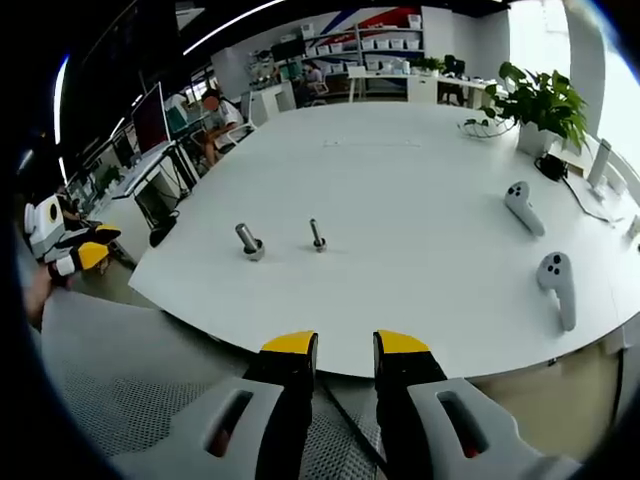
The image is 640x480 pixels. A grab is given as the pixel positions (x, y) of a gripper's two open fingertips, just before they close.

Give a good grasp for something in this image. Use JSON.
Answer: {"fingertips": [[232, 243], [264, 238]]}

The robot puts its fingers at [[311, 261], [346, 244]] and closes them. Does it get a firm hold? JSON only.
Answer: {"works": false, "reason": "misses"}

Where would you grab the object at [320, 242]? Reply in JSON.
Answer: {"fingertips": [[307, 246], [327, 226]]}

